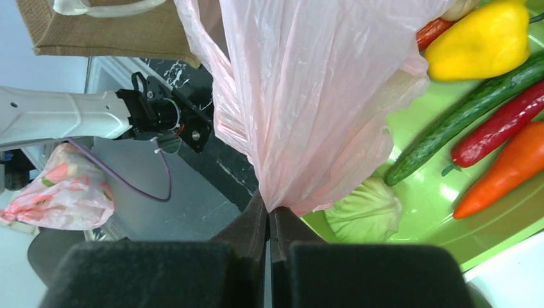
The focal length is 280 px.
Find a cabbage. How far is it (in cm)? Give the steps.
Location: (363, 218)
Opposite edges: (338, 238), (395, 195)
Span in the image = √((395 − 338)² + (238 − 195)²) = 71 px
Actual span ≈ 9.2 cm
Depth = focal length × actual span / span in the image = 280 × 9.2 / 71 = 36.3 cm
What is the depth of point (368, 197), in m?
0.348
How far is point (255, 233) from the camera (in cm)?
8.5
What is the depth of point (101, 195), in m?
0.732
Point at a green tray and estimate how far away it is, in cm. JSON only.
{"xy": [476, 237], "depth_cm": 32.0}
